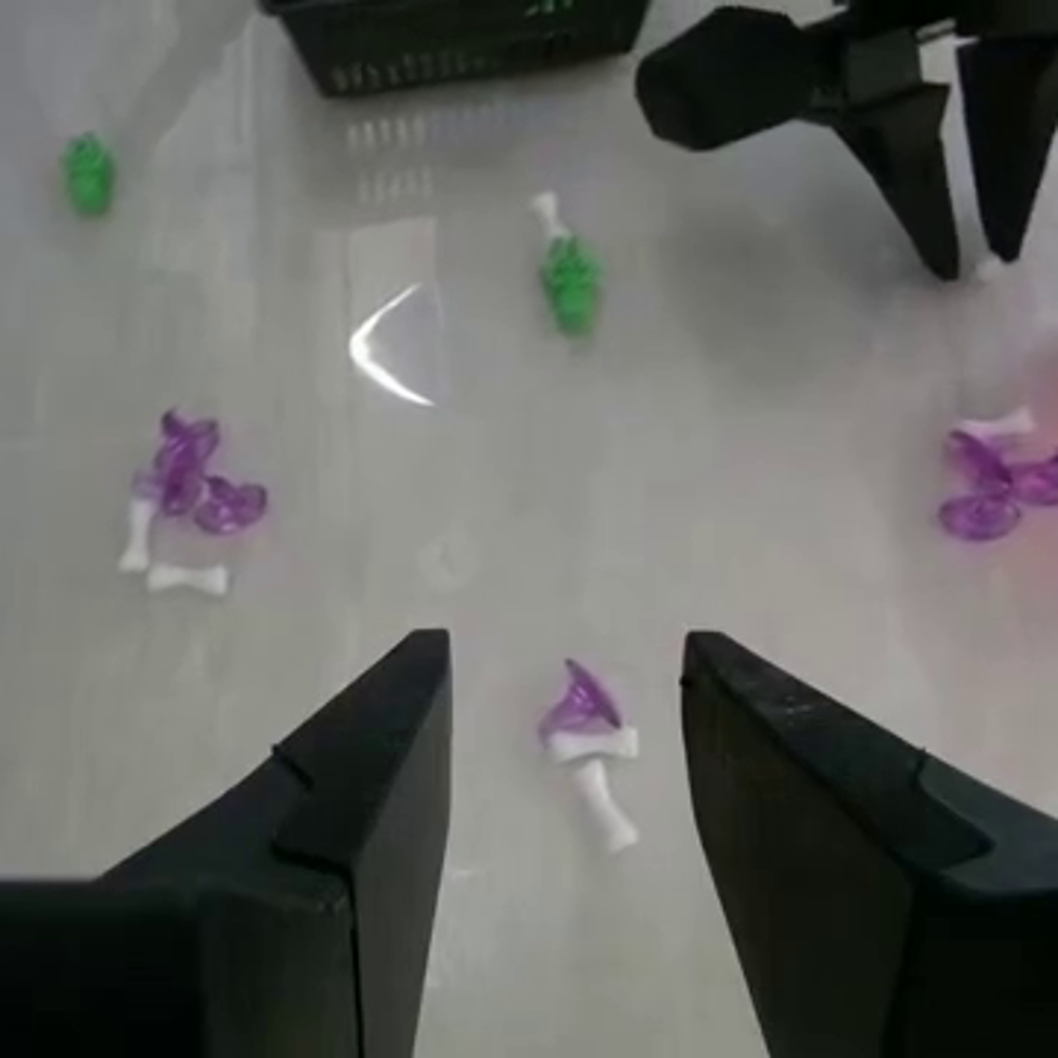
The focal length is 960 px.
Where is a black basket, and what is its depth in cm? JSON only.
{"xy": [374, 45], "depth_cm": 36.2}
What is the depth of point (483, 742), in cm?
27.3
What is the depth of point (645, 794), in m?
0.265
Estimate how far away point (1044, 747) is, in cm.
26.6
